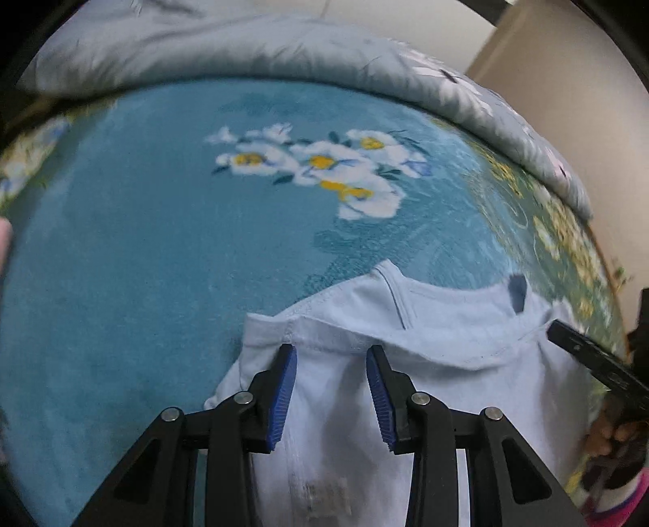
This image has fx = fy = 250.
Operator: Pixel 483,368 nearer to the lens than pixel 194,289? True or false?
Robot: False.
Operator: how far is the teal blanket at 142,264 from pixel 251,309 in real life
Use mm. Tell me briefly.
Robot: Roughly 77 millimetres.
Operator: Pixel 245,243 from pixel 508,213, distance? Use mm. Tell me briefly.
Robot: Best guess: 333 millimetres.
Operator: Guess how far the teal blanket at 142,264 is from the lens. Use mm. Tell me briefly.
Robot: Looks like 122 millimetres.
